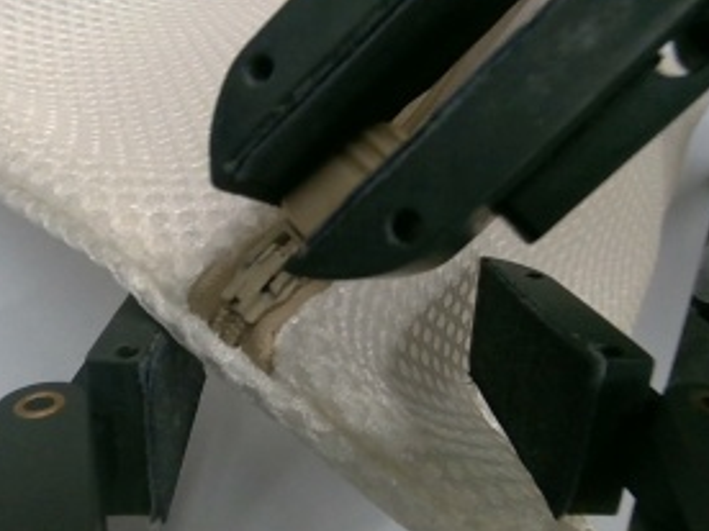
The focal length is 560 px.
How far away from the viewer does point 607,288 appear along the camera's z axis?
17.0cm

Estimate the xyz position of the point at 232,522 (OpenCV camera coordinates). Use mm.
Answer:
(-25, 52, 109)

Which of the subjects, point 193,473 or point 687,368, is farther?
point 687,368

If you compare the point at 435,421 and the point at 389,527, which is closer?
the point at 435,421

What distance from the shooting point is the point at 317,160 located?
6.5cm

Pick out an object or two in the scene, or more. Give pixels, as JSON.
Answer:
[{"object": "zipper slider", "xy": [255, 291]}]

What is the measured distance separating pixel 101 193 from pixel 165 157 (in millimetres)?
22

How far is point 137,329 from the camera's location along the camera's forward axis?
7.2cm

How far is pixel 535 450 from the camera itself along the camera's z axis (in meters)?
0.079

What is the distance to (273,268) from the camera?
0.078 metres

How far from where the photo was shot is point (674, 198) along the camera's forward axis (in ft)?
0.794

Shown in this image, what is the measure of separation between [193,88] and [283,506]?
0.103 metres

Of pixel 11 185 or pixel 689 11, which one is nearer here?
pixel 689 11

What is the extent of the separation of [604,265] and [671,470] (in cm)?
12.4

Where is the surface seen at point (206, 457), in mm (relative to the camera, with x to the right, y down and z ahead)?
(-31, 40, 113)

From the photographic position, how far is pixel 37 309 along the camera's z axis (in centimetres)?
11.2

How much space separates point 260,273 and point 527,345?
0.127ft

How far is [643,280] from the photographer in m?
0.188
